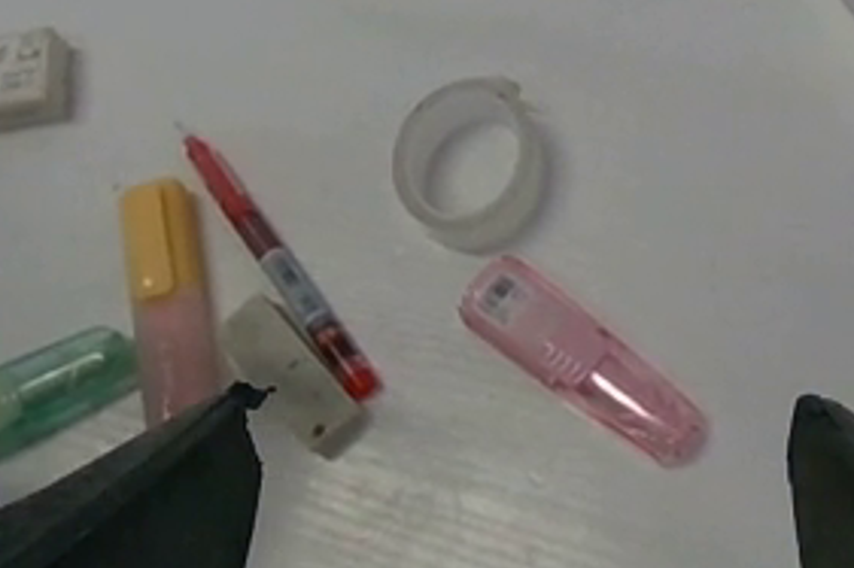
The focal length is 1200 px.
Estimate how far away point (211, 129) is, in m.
0.423
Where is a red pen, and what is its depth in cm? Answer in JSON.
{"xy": [244, 214], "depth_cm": 40.3}
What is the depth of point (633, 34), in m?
0.413
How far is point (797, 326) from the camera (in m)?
0.371
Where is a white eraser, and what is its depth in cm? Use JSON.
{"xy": [7, 83], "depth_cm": 42.2}
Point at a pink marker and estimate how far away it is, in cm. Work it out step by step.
Position in the image: (515, 305)
Opposite edges: (478, 279), (698, 451)
Apparent size = sqrt((698 - 478)**2 + (451 - 279)**2) = 279 px
Actual size ~ 8.6 cm
Depth = focal length * actual size / apparent size = 1200 * 8.6 / 279 = 37.0 cm
